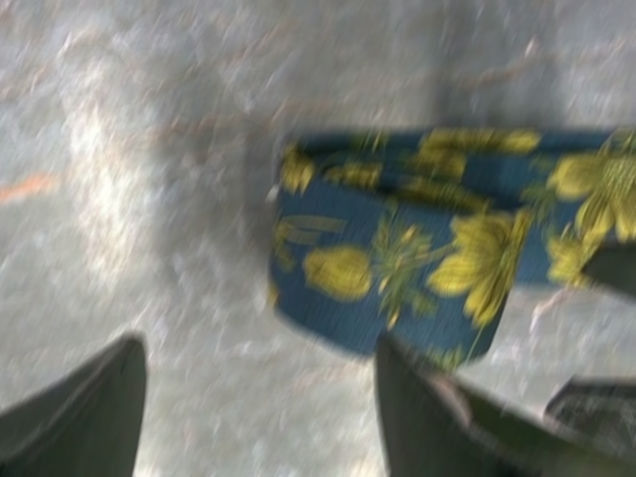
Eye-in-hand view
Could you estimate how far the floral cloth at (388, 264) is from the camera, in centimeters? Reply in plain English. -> Close to 17 centimeters.
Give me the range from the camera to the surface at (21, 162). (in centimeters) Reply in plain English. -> Looks like 20 centimeters.
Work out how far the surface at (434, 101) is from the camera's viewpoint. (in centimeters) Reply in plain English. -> I'd say 22 centimeters.
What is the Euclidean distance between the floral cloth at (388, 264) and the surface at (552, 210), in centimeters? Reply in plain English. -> Looks like 9 centimeters.
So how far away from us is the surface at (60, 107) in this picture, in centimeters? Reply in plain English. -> Looks like 20 centimeters.
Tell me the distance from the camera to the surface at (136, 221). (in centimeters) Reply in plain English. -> The surface at (136, 221) sits about 21 centimeters away.
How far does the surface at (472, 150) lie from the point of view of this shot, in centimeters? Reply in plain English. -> Estimated at 22 centimeters.
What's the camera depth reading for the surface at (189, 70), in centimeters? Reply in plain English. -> I'd say 20 centimeters.
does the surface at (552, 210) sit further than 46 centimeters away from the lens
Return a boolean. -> False
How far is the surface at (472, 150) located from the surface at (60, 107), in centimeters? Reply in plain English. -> Roughly 15 centimeters in a straight line.
